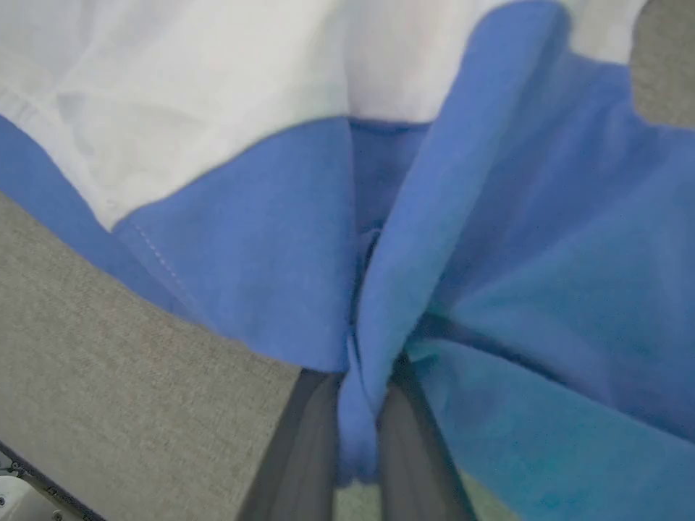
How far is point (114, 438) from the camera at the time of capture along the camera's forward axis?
4.98 inches

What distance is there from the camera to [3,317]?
13.2 centimetres

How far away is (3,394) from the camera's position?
0.422ft

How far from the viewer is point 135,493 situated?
0.417 feet

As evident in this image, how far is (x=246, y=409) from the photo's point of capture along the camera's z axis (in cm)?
12.2

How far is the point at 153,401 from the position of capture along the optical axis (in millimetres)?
125

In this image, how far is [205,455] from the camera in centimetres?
12.3

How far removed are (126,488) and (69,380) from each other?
44mm

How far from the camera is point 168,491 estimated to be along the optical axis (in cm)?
12.5

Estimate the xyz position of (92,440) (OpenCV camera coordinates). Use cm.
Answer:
(-9.1, 6.5, 12.8)

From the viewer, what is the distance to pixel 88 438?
0.419 ft

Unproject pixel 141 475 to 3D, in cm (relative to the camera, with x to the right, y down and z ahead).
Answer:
(-7.3, 7.6, 12.6)

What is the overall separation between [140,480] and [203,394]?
0.040 m

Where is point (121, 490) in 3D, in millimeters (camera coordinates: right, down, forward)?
(-82, 83, 128)

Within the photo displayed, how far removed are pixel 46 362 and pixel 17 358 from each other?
11 millimetres
